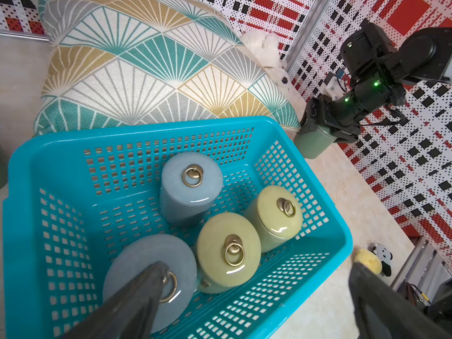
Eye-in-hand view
To center the gripper on the basket near (82, 200), go left or right? -> left
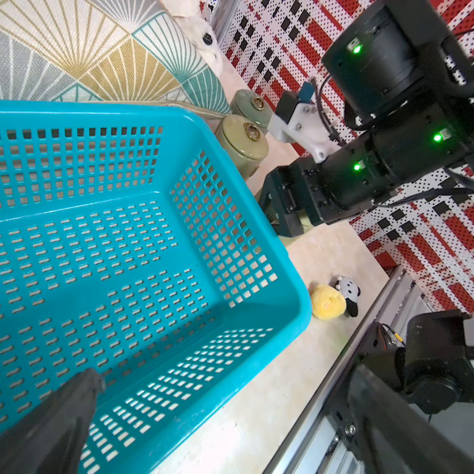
To center the gripper on the pillow near (17, 50), go left or right? -> left
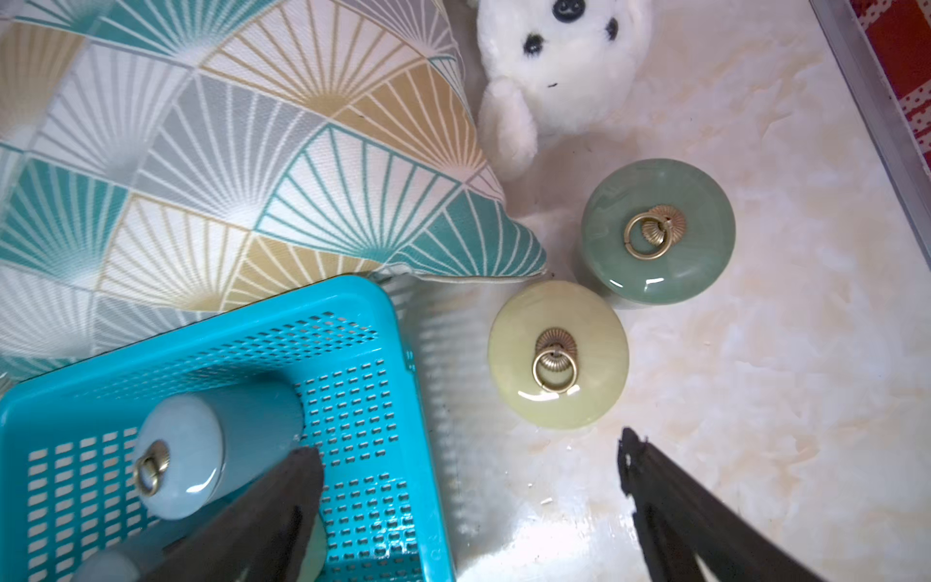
To center the gripper on the basket near (318, 336), go left or right? -> left
